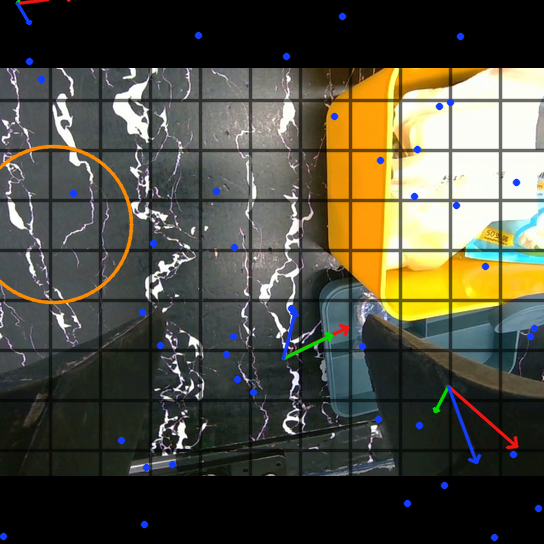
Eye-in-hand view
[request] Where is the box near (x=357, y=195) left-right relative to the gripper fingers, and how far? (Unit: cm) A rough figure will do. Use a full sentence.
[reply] For the fingers to line up with the box near (x=357, y=195), the hand should shift 6 centimeters right.
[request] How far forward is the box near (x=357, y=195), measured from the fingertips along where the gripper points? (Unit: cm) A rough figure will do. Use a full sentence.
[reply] Moving straight along its axis, the tool tip reaches the level of the box near (x=357, y=195) after 11 centimeters.
